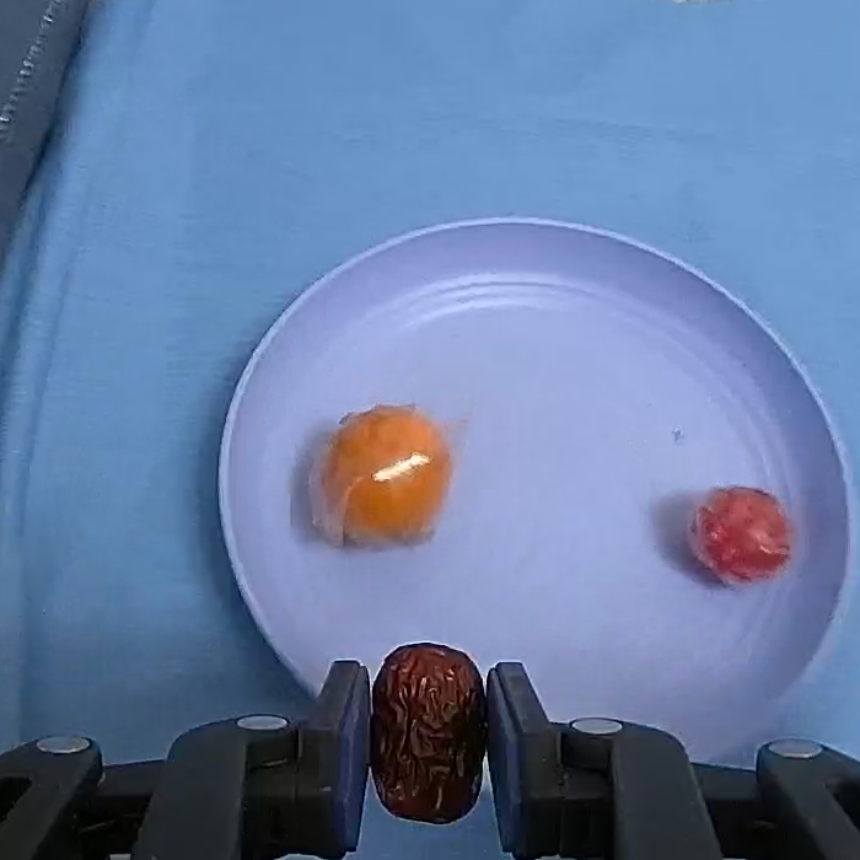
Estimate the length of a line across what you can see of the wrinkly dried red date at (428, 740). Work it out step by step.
Real span ≈ 2.8 cm
Edges: (428, 643), (428, 823)
Span in the image = 823 - 643 = 180 px
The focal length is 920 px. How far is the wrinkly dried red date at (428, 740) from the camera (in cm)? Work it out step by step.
Distance from the camera = focal length * real span / span in the image = 920 * 2.8 / 180 = 14.3 cm
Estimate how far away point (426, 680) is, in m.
0.134
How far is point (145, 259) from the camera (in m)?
0.326
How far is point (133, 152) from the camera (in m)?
0.354
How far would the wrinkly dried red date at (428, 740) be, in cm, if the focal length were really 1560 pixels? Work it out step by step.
Distance from the camera = focal length * real span / span in the image = 1560 * 2.8 / 180 = 24.3 cm
